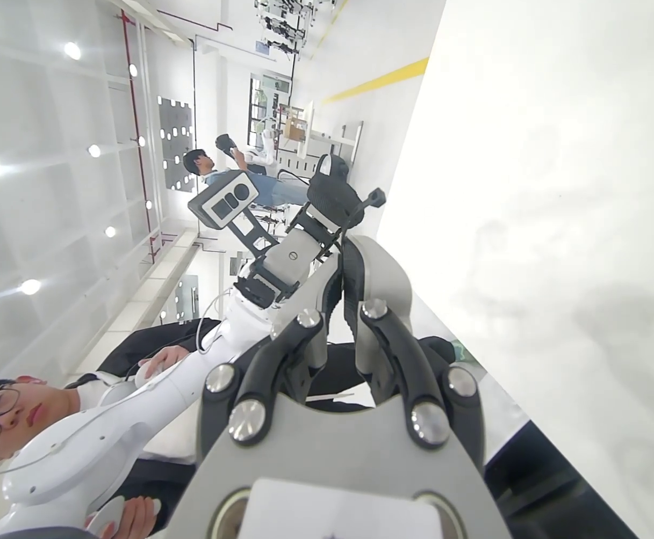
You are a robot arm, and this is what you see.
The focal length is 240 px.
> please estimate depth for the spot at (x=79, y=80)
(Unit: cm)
402.9 centimetres.
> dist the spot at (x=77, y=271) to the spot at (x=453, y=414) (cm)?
Approximately 634.5 centimetres.
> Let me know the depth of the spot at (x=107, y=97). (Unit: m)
4.606 metres, roughly.
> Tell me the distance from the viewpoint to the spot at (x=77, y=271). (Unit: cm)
457.2 centimetres from the camera.
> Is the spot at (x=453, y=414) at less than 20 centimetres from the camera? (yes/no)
yes
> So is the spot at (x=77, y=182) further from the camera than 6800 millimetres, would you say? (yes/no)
no
